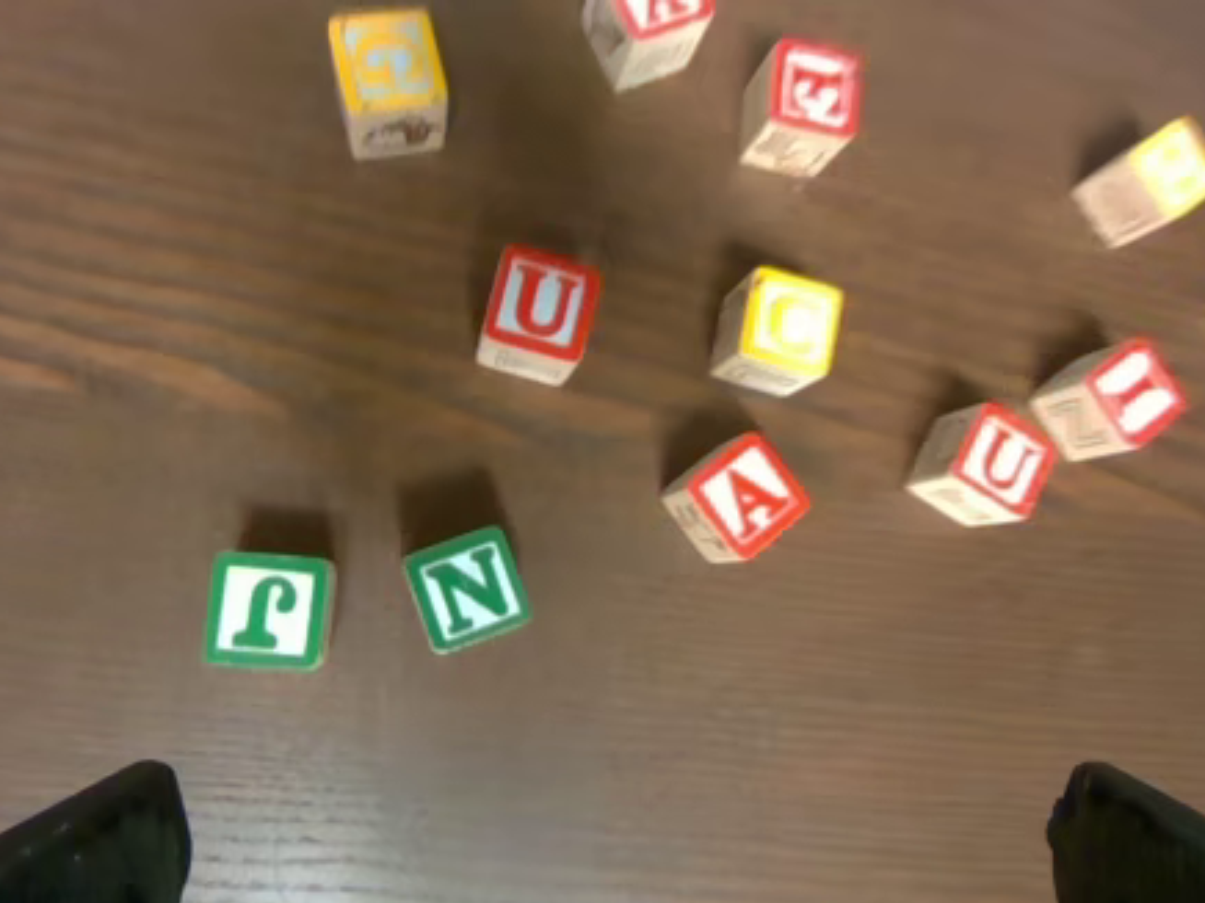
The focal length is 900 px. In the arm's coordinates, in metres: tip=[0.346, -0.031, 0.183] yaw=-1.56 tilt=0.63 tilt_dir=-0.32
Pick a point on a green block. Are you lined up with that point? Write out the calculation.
Green block: pixel (473, 606)
Going straight down, the gripper lands at: (463, 685)
Gap right in the image ≈ 0.000 m
Gap up in the image ≈ 0.024 m
Image right, in the arm's axes = (cos(yaw), sin(yaw)) = (cos(-1.56), sin(-1.56)) = (0.011, -1.000)
Image up, in the arm's axes = (-sin(yaw), cos(yaw)) = (1.000, 0.011)
Move = gap right × image right + gap up × image up = 0.000 × (0.011, -1.000) + 0.024 × (1.000, 0.011) = (0.024, 0.000) m
Goal = tip + move = (0.346, -0.031) + (0.024, 0.000) = (0.370, -0.031) m
Length of the move = √(0.024² + 0.000²) = 0.024 m
Lined up (within 0.02 m)? 0.024 ≥ 0.02, so no
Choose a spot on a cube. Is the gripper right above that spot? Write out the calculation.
Cube: pixel (393, 114)
Going straight down, the gripper lands at: (463, 685)
Gap right in the image ≈ -0.028 m
Gap up in the image ≈ 0.169 m
Image right, in the arm's axes = (cos(yaw), sin(yaw)) = (cos(-1.56), sin(-1.56)) = (0.011, -1.000)
Image up, in the arm's axes = (-sin(yaw), cos(yaw)) = (1.000, 0.011)
Move = gap right × image right + gap up × image up = -0.028 × (0.011, -1.000) + 0.169 × (1.000, 0.011) = (0.169, 0.030) m
Goal = tip + move = (0.346, -0.031) + (0.169, 0.030) = (0.515, -0.001) m
Length of the move = √(0.169² + 0.030²) = 0.172 m
Lined up (within 0.02 m)? 0.172 ≥ 0.02, so no
